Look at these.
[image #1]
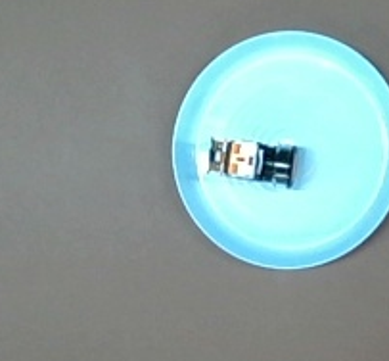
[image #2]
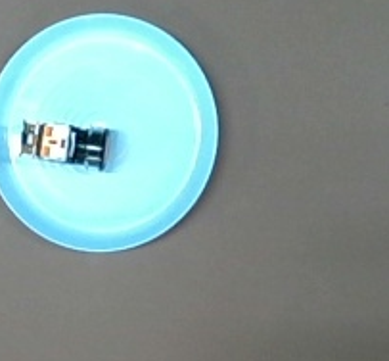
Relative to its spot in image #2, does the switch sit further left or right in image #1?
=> Right.
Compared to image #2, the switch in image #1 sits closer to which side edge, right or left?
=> Right.
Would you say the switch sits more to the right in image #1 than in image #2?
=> Yes.
